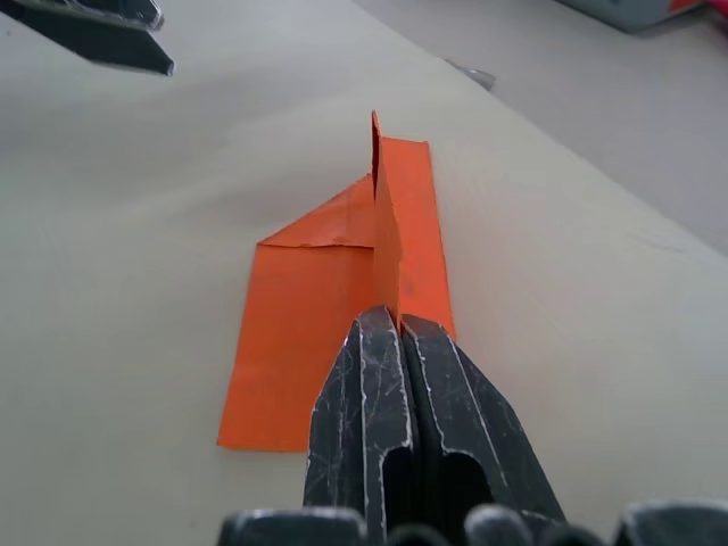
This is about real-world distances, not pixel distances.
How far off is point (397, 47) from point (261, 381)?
265 millimetres

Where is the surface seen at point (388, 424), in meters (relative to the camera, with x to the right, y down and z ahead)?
(0.003, 0.021, 0.060)

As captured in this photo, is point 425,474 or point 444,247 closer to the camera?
point 425,474

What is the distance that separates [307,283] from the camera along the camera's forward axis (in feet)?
0.528

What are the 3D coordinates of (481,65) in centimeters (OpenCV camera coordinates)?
(7.9, -13.8, 29.9)

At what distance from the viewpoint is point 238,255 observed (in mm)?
178

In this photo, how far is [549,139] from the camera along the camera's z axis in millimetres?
242

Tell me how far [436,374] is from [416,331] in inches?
0.50

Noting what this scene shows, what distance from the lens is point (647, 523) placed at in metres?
0.045

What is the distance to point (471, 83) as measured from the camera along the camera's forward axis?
0.282 metres

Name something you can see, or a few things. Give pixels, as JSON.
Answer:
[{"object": "sheet", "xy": [299, 329]}]

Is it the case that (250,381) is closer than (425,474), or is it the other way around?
(425,474)

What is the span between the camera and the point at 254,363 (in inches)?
5.72

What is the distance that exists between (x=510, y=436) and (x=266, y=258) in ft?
0.425

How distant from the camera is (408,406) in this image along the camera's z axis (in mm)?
64

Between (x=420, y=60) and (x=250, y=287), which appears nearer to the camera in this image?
(x=250, y=287)

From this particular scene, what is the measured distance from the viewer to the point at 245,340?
0.151 m

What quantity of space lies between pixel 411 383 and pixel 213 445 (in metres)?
0.085
